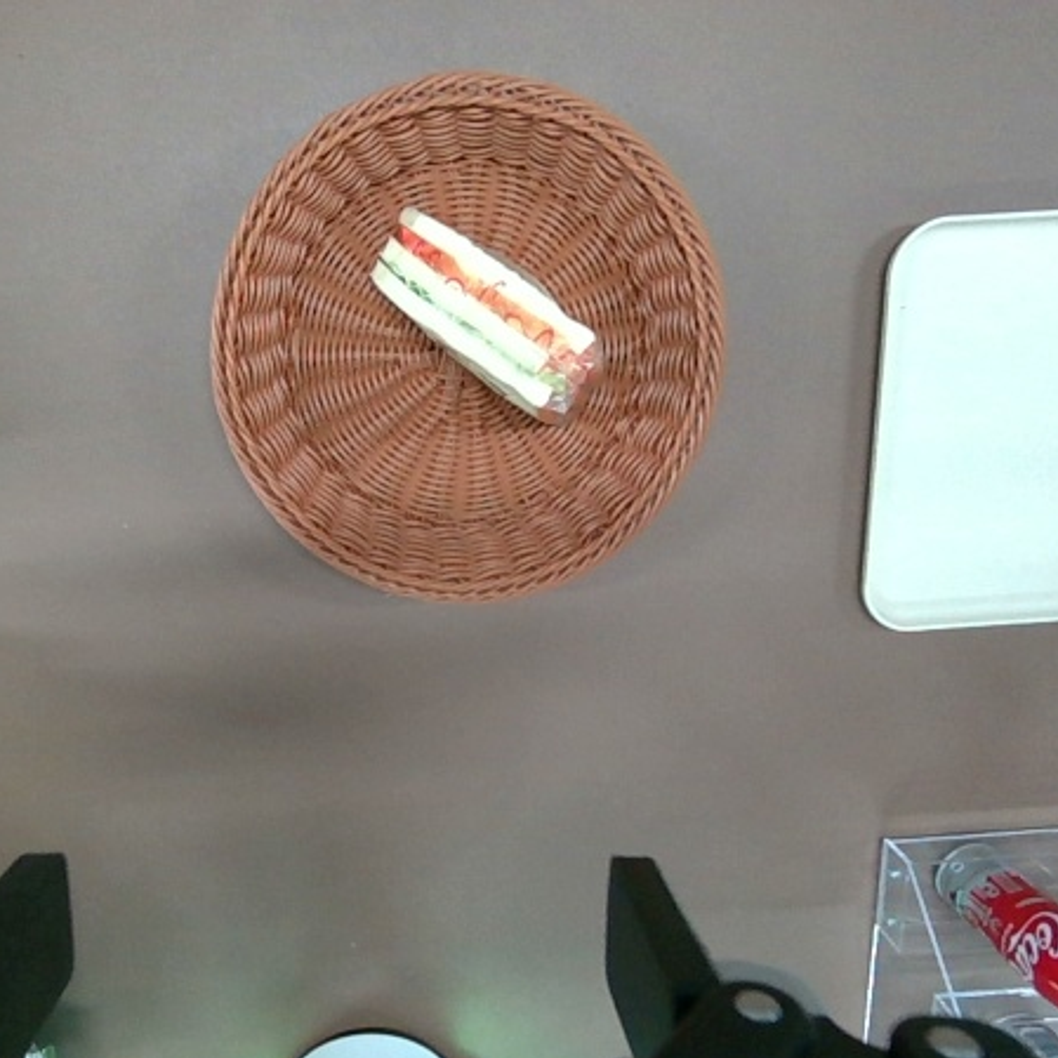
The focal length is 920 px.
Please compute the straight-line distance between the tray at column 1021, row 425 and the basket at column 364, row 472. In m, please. Roughly 0.430 m.
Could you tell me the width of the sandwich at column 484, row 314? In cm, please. Best guess: 5.1 cm.
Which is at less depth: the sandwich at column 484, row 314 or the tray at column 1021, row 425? The sandwich is nearer.
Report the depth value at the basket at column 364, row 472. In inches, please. Maybe 22.9 in.
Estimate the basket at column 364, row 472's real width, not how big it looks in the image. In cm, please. 29.2 cm or so.
